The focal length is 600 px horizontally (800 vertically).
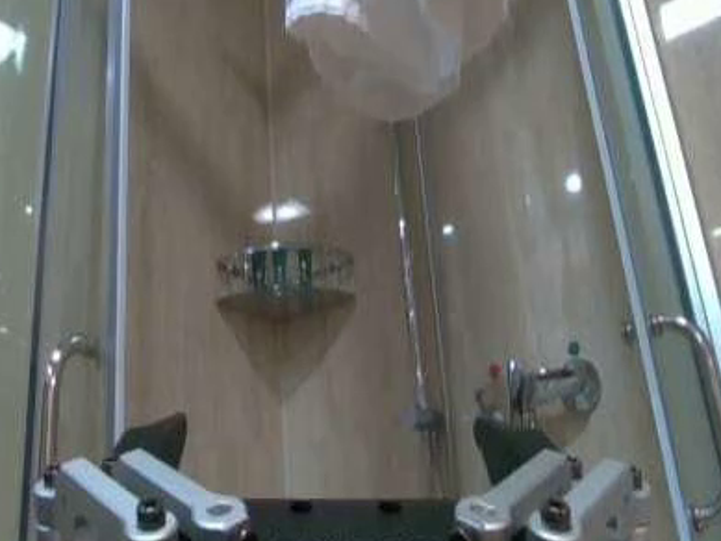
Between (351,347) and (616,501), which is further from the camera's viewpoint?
(351,347)

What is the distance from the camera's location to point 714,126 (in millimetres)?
868

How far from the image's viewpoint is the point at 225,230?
1256 millimetres

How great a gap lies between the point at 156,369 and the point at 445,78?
70.4 centimetres

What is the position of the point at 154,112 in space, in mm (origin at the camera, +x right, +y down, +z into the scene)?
(-399, -232, 1129)

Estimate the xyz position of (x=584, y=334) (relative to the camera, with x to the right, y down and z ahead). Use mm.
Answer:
(333, 70, 938)

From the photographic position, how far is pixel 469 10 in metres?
0.48

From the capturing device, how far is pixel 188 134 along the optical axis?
120.3cm

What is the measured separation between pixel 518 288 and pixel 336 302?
0.40 m

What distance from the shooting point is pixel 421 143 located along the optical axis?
115.1 centimetres

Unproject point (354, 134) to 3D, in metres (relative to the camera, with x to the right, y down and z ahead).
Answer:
(-0.013, -0.221, 1.290)

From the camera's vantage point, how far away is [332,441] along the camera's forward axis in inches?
48.54

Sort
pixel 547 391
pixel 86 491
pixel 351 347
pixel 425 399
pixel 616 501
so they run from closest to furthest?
pixel 86 491, pixel 616 501, pixel 547 391, pixel 425 399, pixel 351 347

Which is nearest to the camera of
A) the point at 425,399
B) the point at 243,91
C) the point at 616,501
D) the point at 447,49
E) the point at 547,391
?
the point at 616,501

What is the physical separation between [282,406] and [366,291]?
0.27 metres

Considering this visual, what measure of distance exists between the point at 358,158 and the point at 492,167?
30.8 centimetres

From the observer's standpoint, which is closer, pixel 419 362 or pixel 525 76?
pixel 525 76

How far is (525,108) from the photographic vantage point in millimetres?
1011

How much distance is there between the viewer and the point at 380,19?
46.6 cm

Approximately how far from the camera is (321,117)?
1370mm

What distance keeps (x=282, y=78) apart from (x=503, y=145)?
2.040ft

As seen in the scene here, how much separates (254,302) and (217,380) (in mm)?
148

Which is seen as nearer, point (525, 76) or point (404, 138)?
point (525, 76)
